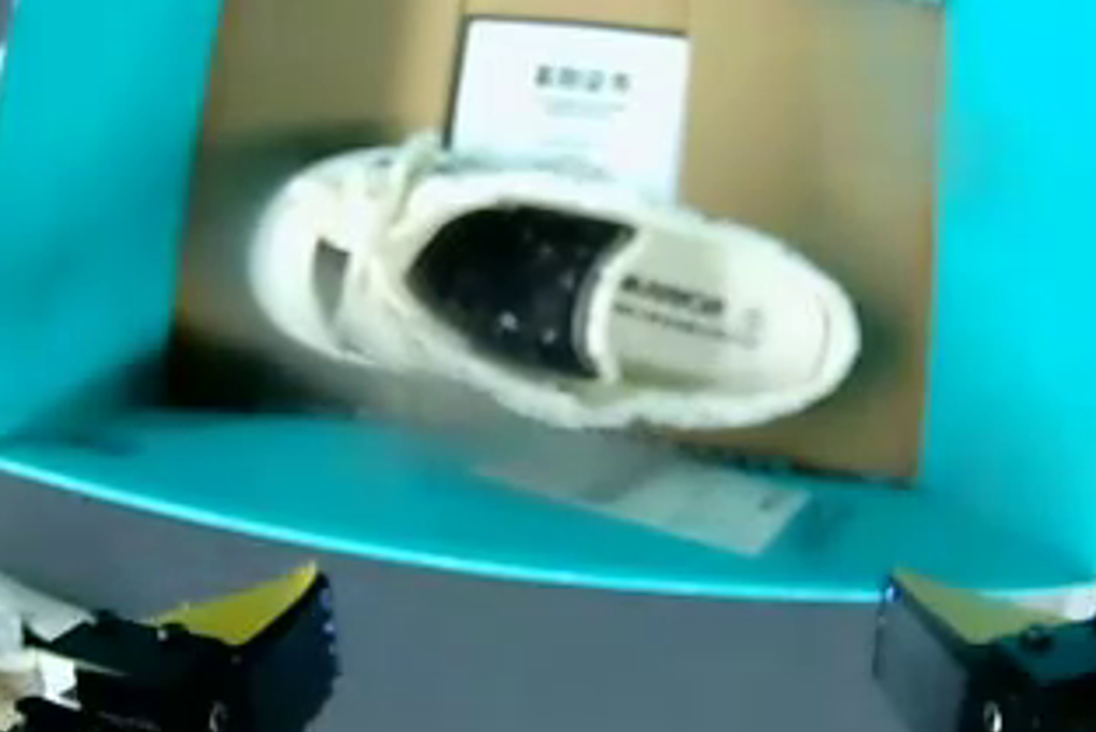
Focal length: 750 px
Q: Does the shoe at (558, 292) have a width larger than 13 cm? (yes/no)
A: No.
